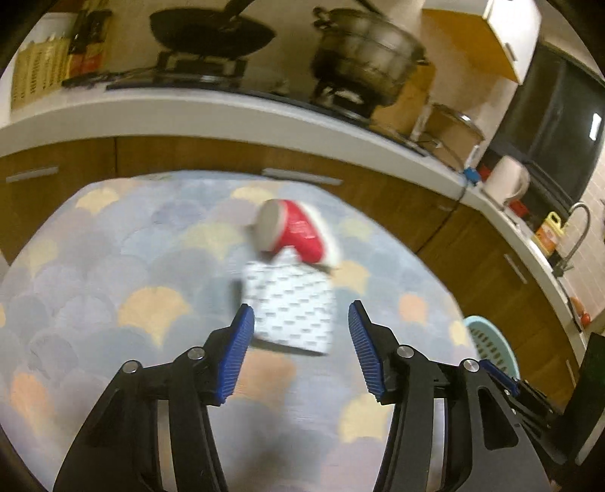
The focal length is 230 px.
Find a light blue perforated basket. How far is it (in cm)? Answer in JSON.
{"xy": [488, 342], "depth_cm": 38.8}
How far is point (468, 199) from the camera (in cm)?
60.3
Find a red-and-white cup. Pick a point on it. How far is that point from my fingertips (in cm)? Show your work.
Where the fingertips would meet: at (302, 311), depth ≈ 13.1 cm
Red-and-white cup: at (284, 223), depth ≈ 20.1 cm
Forward = object depth − fingertip depth = 20.1 − 13.1 = 7.0 cm
Right of the fingertips ≈ -1.5 cm
Down from the fingertips ≈ -5.9 cm
Total distance = √(forward² + right² + down²) = √(7.0² + (-1.5)² + (-5.9)²) = 9.3 cm
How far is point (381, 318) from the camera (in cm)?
22.4
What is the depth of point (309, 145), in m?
0.324
